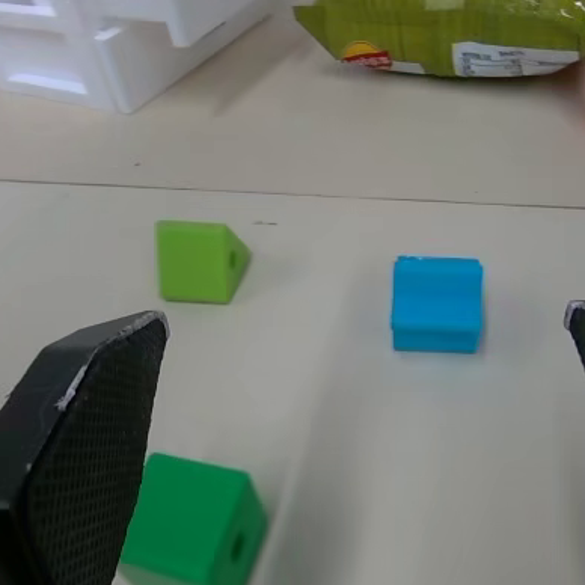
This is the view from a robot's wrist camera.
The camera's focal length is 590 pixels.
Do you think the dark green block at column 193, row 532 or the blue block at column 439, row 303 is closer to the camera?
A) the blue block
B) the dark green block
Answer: B
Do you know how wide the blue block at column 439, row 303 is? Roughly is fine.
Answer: 3cm
